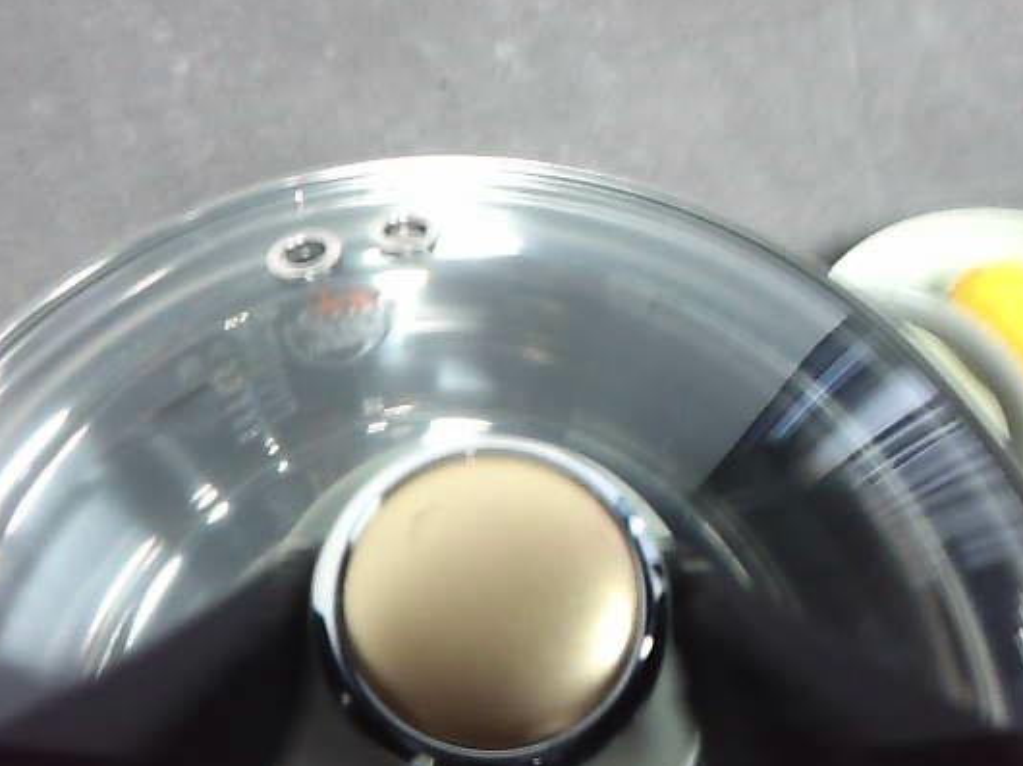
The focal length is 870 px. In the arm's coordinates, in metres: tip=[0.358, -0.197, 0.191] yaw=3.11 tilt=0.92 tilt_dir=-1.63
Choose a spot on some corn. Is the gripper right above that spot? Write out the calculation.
Corn: at (1014, 300)
Going straight down, the gripper lands at: (490, 570)
Gap right in the image ~ 0.206 m
Gap up in the image ~ 0.162 m
Image right, in the arm's axes = (cos(yaw), sin(yaw)) = (cos(3.11), sin(3.11)) = (-1.000, 0.032)
Image up, in the arm's axes = (-sin(yaw), cos(yaw)) = (-0.032, -1.000)
Move = gap right * image right + gap up * image up = 0.206 * (-1.000, 0.032) + 0.162 * (-0.032, -1.000) = (-0.211, -0.155) m
Goal = tip + move = (0.358, -0.197) + (-0.211, -0.155) = (0.147, -0.352) m
Length of the move = sqrt((-0.211)**2 + (-0.155)**2) = 0.262 m
Lined up (within 0.02 m)? 0.262 >= 0.02, so no
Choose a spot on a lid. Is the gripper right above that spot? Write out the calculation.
Lid: at (143, 440)
Going straight down, the gripper lands at: (490, 570)
Gap right in the image ~ -0.079 m
Gap up in the image ~ 0.054 m
Image right, in the arm's axes = (cos(yaw), sin(yaw)) = (cos(3.11), sin(3.11)) = (-1.000, 0.032)
Image up, in the arm's axes = (-sin(yaw), cos(yaw)) = (-0.032, -1.000)
Move = gap right * image right + gap up * image up = -0.079 * (-1.000, 0.032) + 0.054 * (-0.032, -1.000) = (0.077, -0.057) m
Goal = tip + move = (0.358, -0.197) + (0.077, -0.057) = (0.435, -0.254) m
Length of the move = sqrt(0.077**2 + (-0.057)**2) = 0.096 m
Lined up (within 0.02 m)? 0.096 >= 0.02, so no
